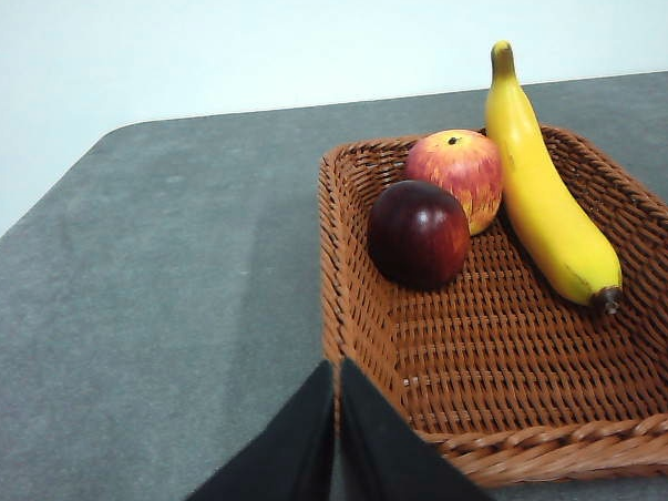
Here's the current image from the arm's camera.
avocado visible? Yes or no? No
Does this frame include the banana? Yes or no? Yes
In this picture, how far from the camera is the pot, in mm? This image doesn't seem to have a pot in it.
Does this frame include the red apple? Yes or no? Yes
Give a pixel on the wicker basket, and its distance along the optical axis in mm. x=506, y=453, 169 mm
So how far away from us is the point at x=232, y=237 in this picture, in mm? 410 mm
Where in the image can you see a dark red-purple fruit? x=418, y=234
